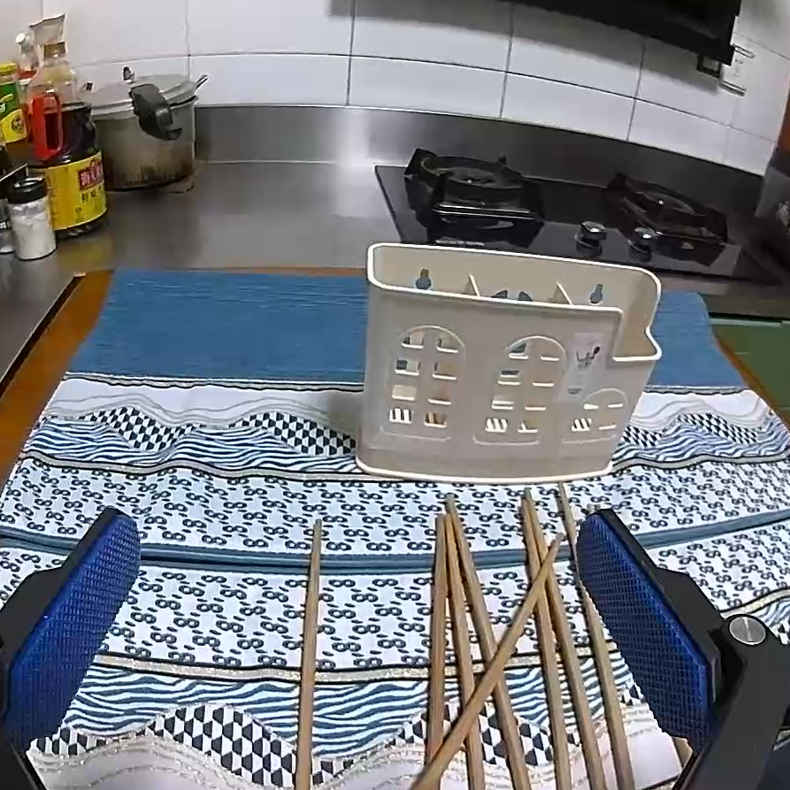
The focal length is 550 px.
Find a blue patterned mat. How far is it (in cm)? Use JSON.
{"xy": [194, 568], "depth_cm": 29.6}
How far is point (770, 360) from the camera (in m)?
0.80
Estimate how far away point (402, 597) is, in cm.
29.1
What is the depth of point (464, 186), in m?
0.84
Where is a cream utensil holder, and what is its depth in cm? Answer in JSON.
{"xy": [498, 369], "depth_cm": 30.9}
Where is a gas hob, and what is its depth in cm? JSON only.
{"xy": [564, 213], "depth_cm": 93.3}
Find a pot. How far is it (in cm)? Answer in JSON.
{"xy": [148, 129], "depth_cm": 77.1}
